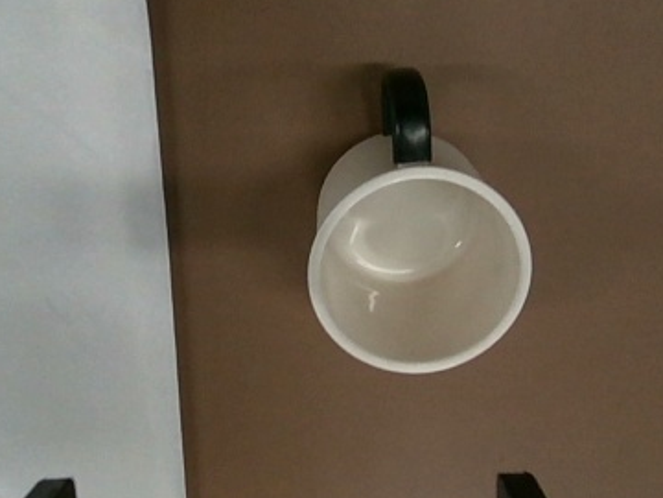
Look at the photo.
How far back from the lens is the point at (253, 166)? -> 0.373 m
Is the camera more than 0.2 m away from the point at (34, 194)? Yes or no? -> Yes
What distance is the point at (172, 174) from the camera at? -> 0.373 m
If you measured from the camera, would the point at (140, 408) or the point at (358, 71) be closer? -> The point at (358, 71)
how far away is the point at (284, 141) from the camera in this shot -> 0.367 m
The point at (255, 320) is how far from the camera? -> 0.408 m
